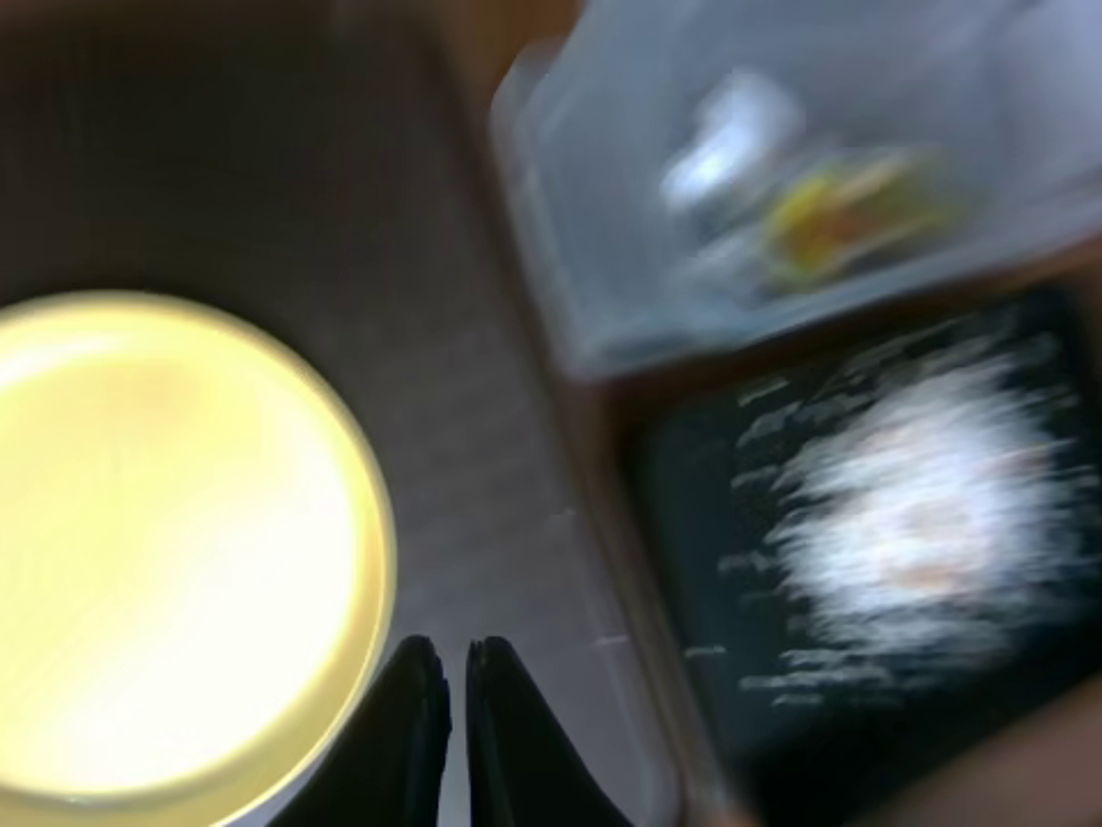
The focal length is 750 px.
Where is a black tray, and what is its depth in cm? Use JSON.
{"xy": [823, 756], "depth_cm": 34.2}
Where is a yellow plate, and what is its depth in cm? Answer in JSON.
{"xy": [95, 573], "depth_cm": 27.2}
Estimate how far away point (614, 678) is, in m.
0.326
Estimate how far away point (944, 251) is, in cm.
39.1
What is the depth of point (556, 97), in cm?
33.5
